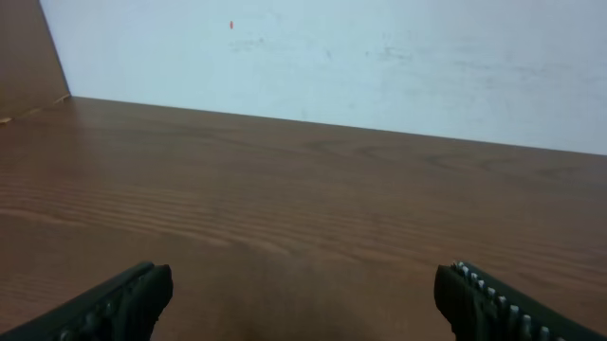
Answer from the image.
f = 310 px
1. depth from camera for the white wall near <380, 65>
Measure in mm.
556
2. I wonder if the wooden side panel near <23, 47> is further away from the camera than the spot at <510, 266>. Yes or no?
yes
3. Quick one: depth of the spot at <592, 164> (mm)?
566
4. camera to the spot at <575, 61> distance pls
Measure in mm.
522
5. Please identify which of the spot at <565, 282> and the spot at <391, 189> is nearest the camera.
spot at <565, 282>
